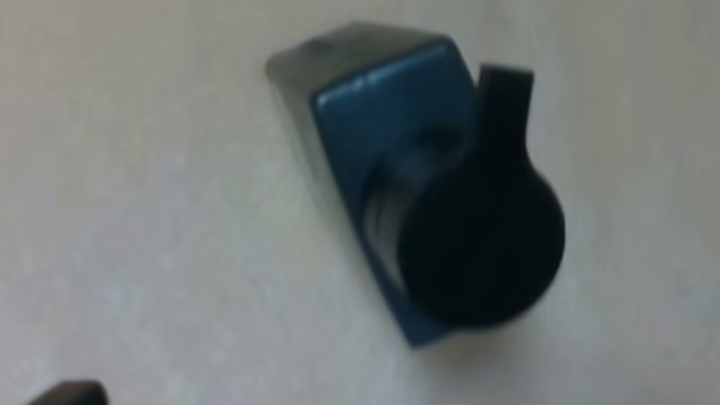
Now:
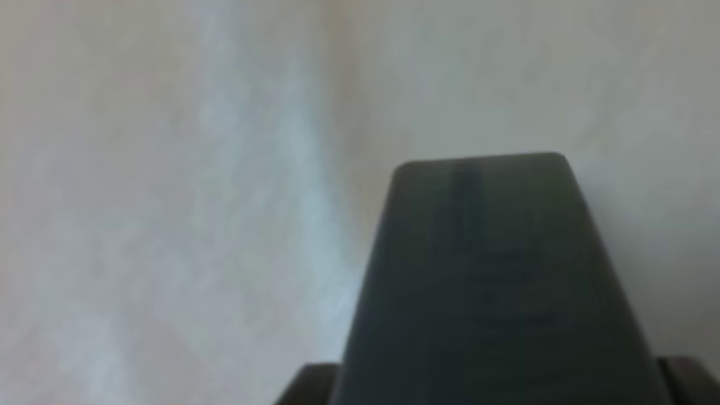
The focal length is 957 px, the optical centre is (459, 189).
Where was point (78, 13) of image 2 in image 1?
[84, 64]
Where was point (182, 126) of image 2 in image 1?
[156, 154]
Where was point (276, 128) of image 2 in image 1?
[229, 157]
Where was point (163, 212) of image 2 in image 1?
[135, 222]
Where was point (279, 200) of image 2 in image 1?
[228, 214]
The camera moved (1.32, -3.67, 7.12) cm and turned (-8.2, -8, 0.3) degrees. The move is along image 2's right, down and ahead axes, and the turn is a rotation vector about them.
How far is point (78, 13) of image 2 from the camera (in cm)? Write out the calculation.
Same point in image 1: (84, 64)
Lens distortion: small
Corrected for the turn = (84, 64) rotated by (8.2, 8, -0.3) degrees = (222, -69)
Disparity in x = 222 − 78 = 144 px
Pixels from centre = 222 − 459 = -237 px
Depth = (focal length × move right − pixels from centre × move ahead) ÷ disparity = (957 × 1.32 − (-237) × 7.12) ÷ 144 = (1263.24 − (-1687.44)) ÷ 144 = 2950.68 ÷ 144 = 20.5 cm
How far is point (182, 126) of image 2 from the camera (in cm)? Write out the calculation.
Same point in image 1: (156, 154)
Lens distortion: small
Corrected for the turn = (156, 154) rotated by (8.2, 8, -0.3) degrees = (294, 20)
Disparity in x = 294 − 182 = 112 px
Pixels from centre = 294 − 459 = -165 px
Depth = (focal length × move right − pixels from centre × move ahead) ÷ disparity = (957 × 1.32 − (-165) × 7.12) ÷ 112 = (1263.24 − (-1174.8)) ÷ 112 = 2438.04 ÷ 112 = 21.8 cm
